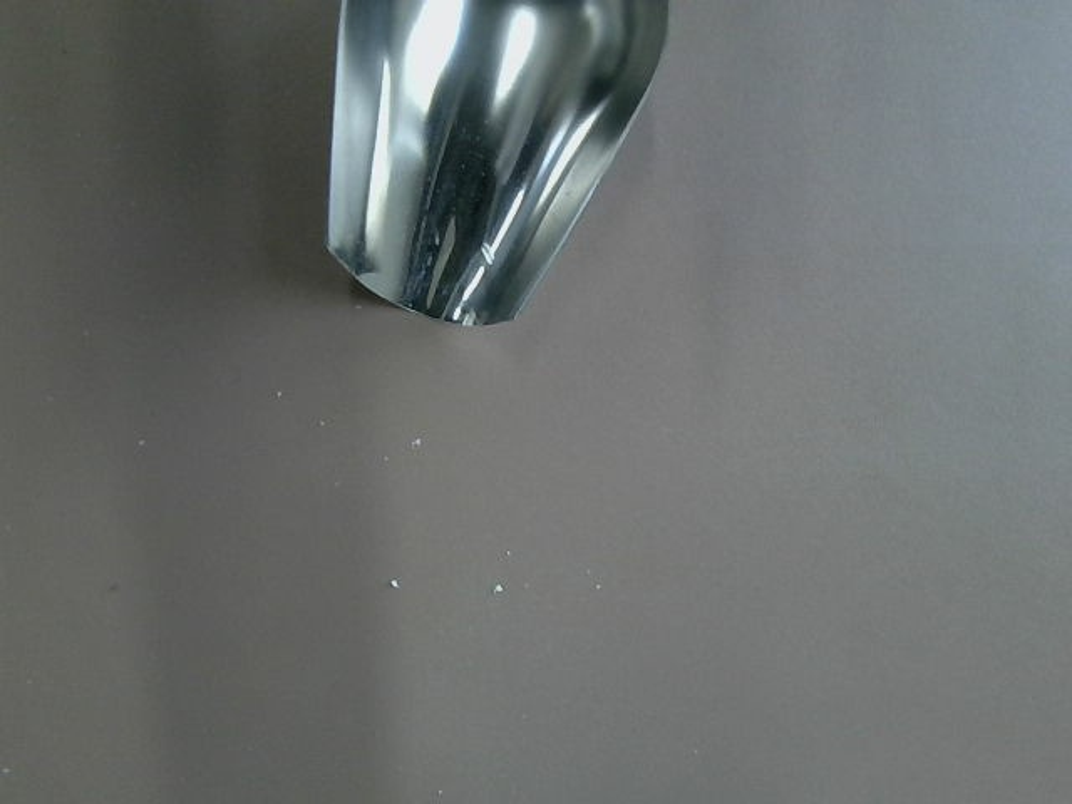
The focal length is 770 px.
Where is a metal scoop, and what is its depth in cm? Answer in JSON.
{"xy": [486, 113], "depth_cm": 25.0}
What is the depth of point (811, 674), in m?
0.302
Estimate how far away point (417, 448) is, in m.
0.288
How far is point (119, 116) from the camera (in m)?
0.270
